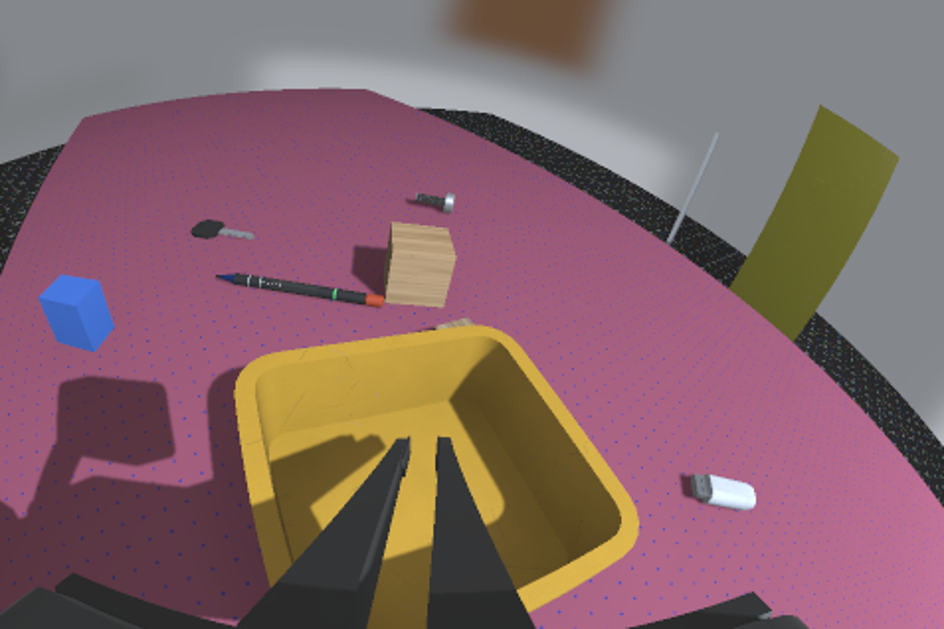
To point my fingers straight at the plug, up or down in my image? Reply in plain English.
To be aimed dead at the plug, I should move in my camera view down.

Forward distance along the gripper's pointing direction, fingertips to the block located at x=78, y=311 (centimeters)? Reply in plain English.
The forward offset of the block located at x=78, y=311 from the gripper's fingertips along the gripper's pointing direction is 1.3 centimeters.

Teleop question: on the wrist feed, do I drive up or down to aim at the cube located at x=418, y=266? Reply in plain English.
To line up on the cube located at x=418, y=266, the camera view shows the gripper should go up.

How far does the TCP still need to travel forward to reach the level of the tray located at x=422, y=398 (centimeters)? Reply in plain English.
Moving straight along its axis, the tool tip reaches the level of the tray after 5.0 centimeters.

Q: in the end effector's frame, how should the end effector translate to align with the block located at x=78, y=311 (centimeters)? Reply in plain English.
Aligning the claw with the block located at x=78, y=311 in the gripper's frame takes 18.0 centimeters left and 5.0 centimeters up.

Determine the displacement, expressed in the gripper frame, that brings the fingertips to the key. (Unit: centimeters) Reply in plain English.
The displacement from the fingertips to the key in the end-effector frame is 17.0 centimeters left, 10.7 centimeters up and 14.2 centimeters forward.

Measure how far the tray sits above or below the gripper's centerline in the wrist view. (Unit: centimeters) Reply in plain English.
In the gripper frame, the tray's up/down displacement from the approach line is 0.5 centimeters up.

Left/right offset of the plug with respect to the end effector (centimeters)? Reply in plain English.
The side offset from the fingertips to the plug works out to 15.8 centimeters right.

